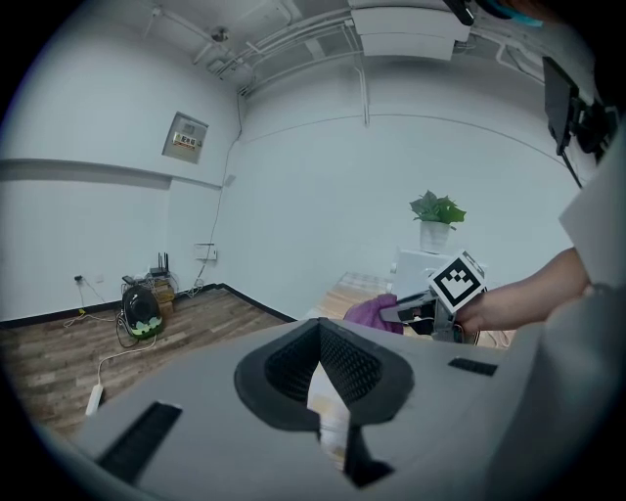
depth from camera for the purple cloth near [370, 313]
A. 126 centimetres
B. 27 centimetres
C. 270 centimetres
D. 59 centimetres
B. 27 centimetres
From the camera, how far is pixel [185, 274]?
A. 292 centimetres
B. 149 centimetres
C. 574 centimetres
D. 1127 centimetres
B. 149 centimetres
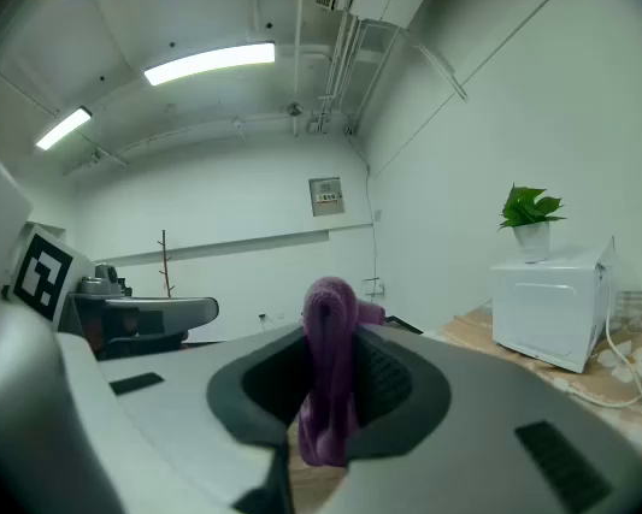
depth from camera for pixel [393, 178]
A. 192 centimetres
B. 91 centimetres
A. 192 centimetres
From the camera, how far is the cloth near [331, 374]?
A. 17 centimetres
B. 9 centimetres
B. 9 centimetres
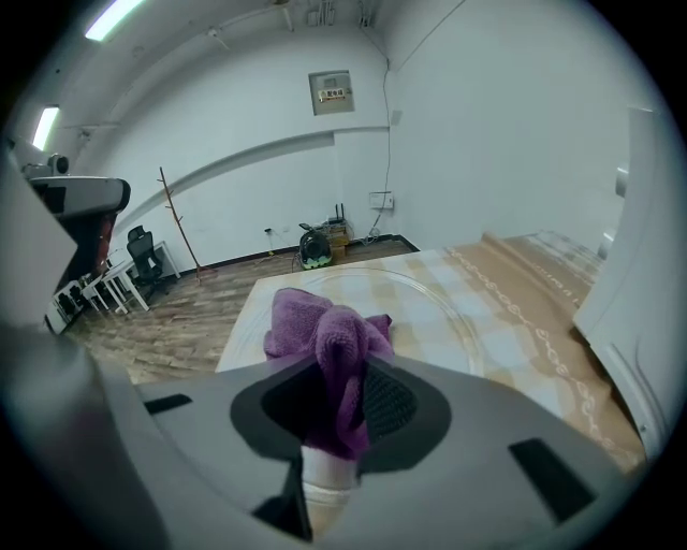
depth from camera for pixel [327, 152]
A. 308 centimetres
B. 92 centimetres
C. 50 centimetres
D. 168 centimetres
D. 168 centimetres
From the camera, how far is pixel [210, 276]?
A. 203 centimetres
B. 398 centimetres
A. 203 centimetres
